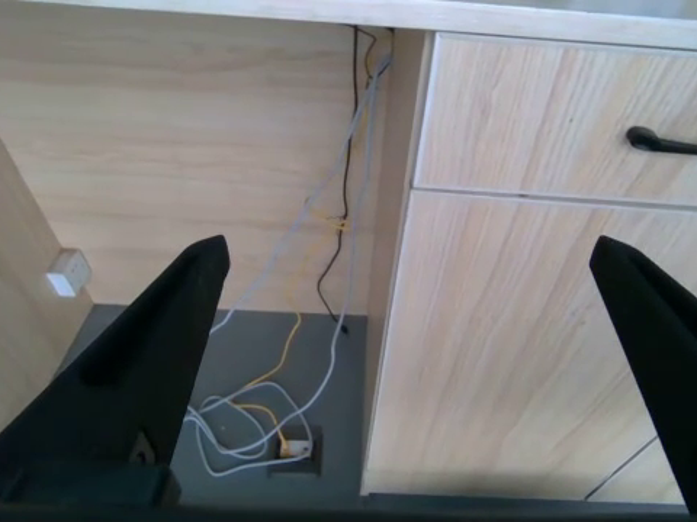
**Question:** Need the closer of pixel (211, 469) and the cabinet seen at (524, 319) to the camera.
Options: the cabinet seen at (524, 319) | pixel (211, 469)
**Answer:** the cabinet seen at (524, 319)

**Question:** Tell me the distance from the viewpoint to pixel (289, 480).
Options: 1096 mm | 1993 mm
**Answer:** 1096 mm

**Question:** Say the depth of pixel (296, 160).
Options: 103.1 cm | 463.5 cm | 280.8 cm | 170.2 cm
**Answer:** 103.1 cm

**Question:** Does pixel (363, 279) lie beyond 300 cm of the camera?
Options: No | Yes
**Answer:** No

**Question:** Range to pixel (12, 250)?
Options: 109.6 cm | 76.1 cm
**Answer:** 109.6 cm

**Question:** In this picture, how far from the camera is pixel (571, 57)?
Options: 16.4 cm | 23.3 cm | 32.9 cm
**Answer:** 32.9 cm

